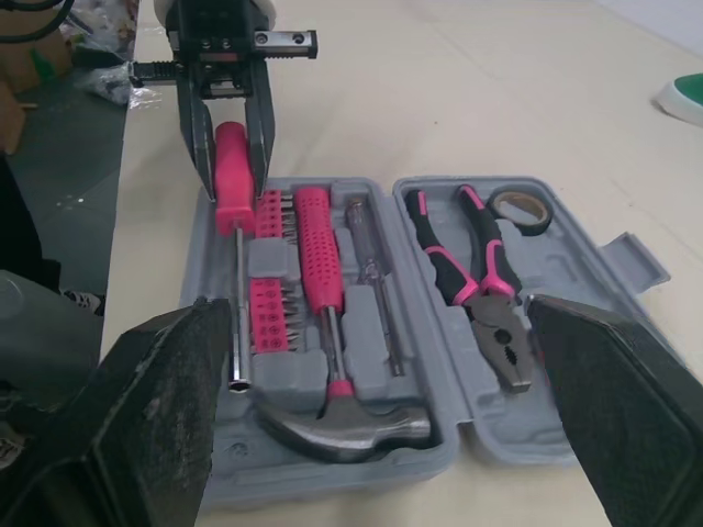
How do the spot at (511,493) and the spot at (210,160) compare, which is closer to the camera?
The spot at (511,493)
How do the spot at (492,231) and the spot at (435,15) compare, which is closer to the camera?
The spot at (492,231)
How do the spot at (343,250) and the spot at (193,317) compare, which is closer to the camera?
The spot at (193,317)
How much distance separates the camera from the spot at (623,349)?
7 cm
